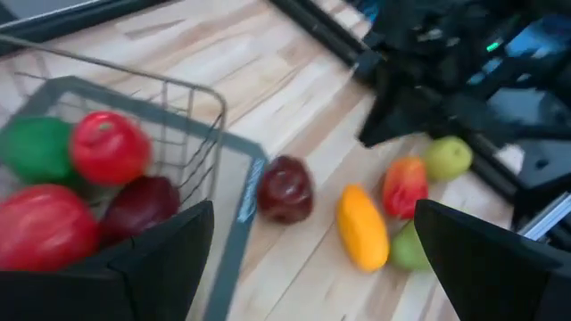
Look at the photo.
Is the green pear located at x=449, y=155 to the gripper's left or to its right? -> right
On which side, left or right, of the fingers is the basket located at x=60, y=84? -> left
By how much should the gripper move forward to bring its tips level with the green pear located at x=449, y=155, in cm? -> 35.7
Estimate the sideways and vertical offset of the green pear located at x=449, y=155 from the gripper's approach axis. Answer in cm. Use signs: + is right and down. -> [25.6, 9.5]
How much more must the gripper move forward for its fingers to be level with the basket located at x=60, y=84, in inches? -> 10.7
